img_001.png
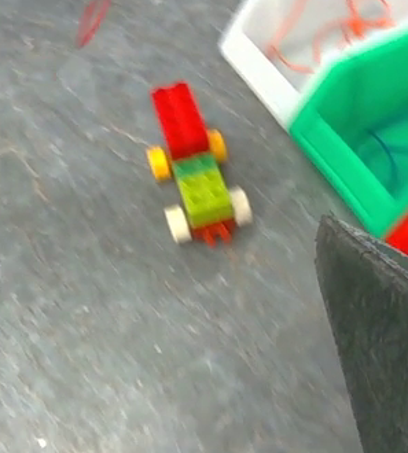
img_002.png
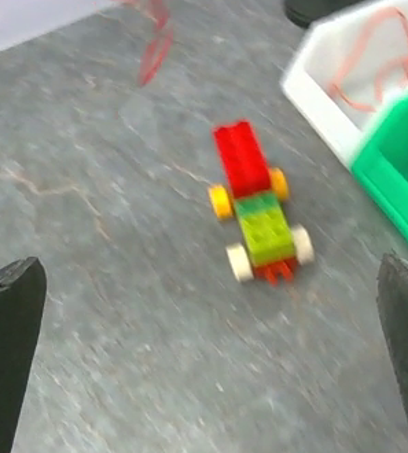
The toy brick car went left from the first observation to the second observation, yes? No
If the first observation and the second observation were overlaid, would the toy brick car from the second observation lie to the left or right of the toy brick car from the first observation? Right
